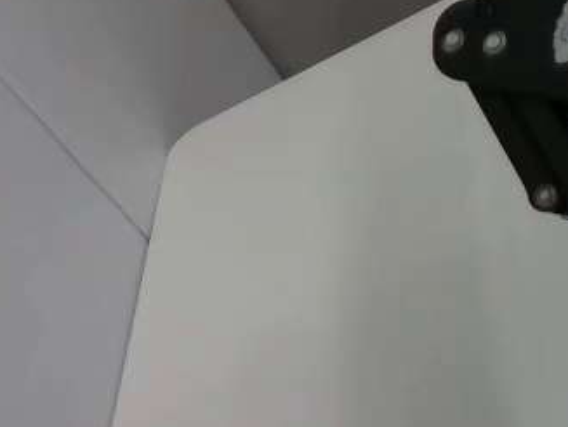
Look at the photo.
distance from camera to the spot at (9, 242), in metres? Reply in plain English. The distance between the lens and the spot at (9, 242) is 0.605 metres.
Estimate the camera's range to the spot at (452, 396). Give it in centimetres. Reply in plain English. Along the camera's viewing axis, the spot at (452, 396) is 48.7 centimetres out.
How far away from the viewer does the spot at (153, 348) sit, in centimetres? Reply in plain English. Seen from the camera, the spot at (153, 348) lies at a depth of 65.6 centimetres.
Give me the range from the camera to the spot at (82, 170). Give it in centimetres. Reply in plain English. From where the picture was taken, the spot at (82, 170) is about 69.9 centimetres away.
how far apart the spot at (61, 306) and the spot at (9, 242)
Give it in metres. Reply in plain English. From the spot at (61, 306) to the spot at (9, 242) it is 0.050 metres.
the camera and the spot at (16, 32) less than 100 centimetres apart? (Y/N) Y
